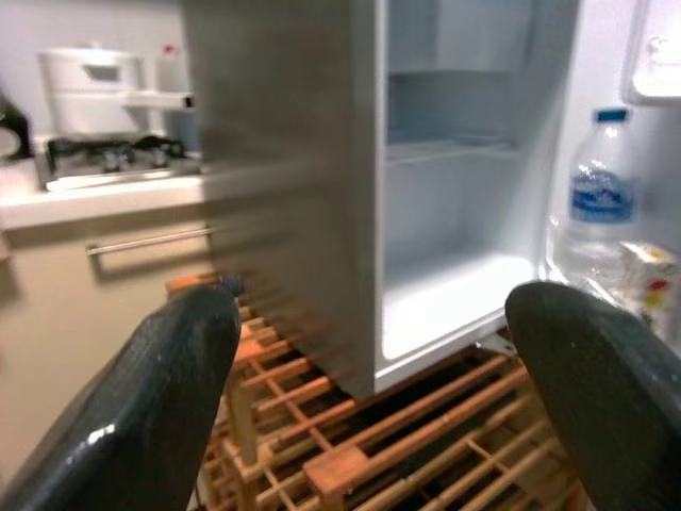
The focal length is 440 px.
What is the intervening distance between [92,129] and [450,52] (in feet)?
2.438

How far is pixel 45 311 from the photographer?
2.129ft

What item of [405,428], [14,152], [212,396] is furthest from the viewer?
[14,152]

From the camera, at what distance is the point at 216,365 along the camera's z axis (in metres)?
0.082

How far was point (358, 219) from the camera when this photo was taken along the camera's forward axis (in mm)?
415

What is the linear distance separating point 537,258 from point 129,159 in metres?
0.768

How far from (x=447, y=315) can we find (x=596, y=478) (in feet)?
1.754

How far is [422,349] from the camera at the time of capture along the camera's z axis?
0.526m

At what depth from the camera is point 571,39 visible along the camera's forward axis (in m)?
0.555

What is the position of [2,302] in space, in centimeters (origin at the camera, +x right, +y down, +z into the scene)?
(-48.8, 6.6, 61.4)

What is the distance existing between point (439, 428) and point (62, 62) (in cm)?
95.7

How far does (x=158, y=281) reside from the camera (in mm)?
739

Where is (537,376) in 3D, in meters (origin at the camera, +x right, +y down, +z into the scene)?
(0.040, 0.025, 0.090)

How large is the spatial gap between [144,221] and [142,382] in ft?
2.326

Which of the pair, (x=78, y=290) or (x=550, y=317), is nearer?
(x=550, y=317)

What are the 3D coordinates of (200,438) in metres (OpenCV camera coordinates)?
(-0.026, 0.032, 0.077)

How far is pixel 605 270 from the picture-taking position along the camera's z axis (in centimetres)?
57.2

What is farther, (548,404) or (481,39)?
(481,39)

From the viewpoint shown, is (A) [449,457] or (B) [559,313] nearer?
(B) [559,313]

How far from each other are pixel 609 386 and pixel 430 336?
48.9 centimetres

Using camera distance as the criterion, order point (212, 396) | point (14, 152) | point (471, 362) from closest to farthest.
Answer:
point (212, 396), point (471, 362), point (14, 152)

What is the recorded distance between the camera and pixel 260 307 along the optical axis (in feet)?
2.112

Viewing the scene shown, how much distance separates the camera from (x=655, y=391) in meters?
0.061
